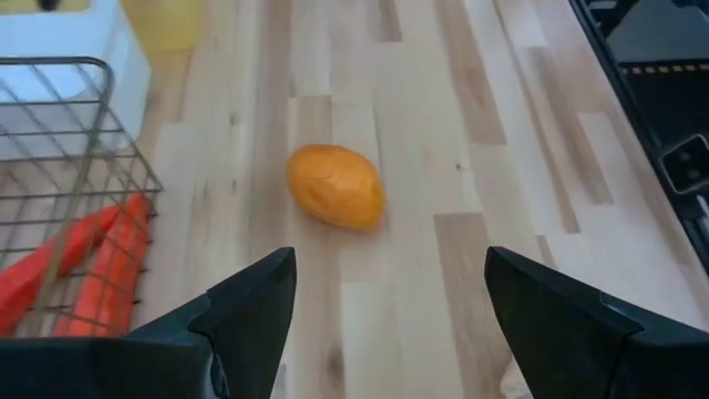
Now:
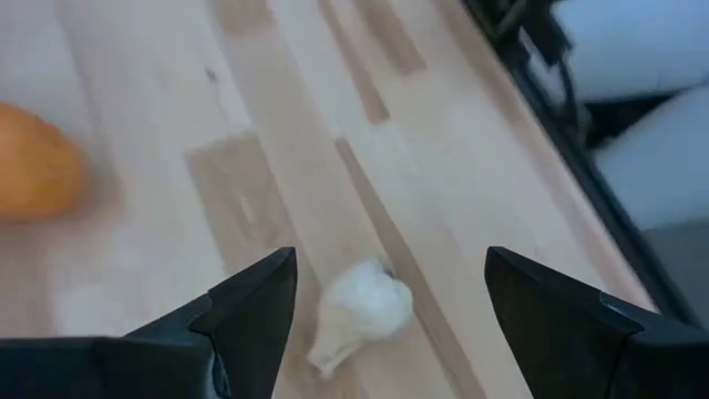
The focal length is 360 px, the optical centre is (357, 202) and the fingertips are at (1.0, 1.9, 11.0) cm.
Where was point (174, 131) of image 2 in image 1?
[429, 197]
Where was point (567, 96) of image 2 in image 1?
out of view
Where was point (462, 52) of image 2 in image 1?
[643, 198]
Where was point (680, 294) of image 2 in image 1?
out of view
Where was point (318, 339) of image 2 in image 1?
[507, 371]
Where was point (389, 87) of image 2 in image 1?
[583, 210]
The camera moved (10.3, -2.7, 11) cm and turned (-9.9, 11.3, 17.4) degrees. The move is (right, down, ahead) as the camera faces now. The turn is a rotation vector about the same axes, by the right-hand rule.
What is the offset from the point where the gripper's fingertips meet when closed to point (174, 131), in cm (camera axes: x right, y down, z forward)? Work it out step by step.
In image 1: (429, 197)
Lens distortion: small
With the camera's turn undone = (429, 197) rotated by (9.9, -11.3, -17.4) degrees = (344, 125)
Parallax in x = 344 - 174 = 170 px
Pixels from centre = 344 - 357 = -13 px
Depth = (focal length * move right - pixels from centre * move ahead) / parallax = (360 * 10.3 - (-13) * 11) / 170 = (3708 - (-143)) / 170 = 3851 / 170 = 22.7 cm
Right of the camera = (x - centre x) * depth / focal length = (174 - 357) * 22.7 / 360 = -11.5 cm
Down from the camera = (y - centre y) * depth / focal length = (131 - 202) * 22.7 / 360 = -4.5 cm
From the fingertips = (right, down, depth) - fingertips = (-11.5, -4.5, 22.7) - (1.0, 1.9, 11.0) = (-12.5, -6.4, 11.7) cm
Between the fingers? no
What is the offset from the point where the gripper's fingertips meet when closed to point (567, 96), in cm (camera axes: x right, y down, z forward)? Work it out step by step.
In image 1: out of view, so can't triangulate
Depth ~ 24.4 cm
Right of the camera ~ 14.4 cm
Down from the camera ~ -7.3 cm
From the fingertips = (right, down, depth) - fingertips = (14.4, -7.3, 24.4) - (1.0, 1.9, 11.0) = (13.4, -9.2, 13.4) cm
Between the fingers? no
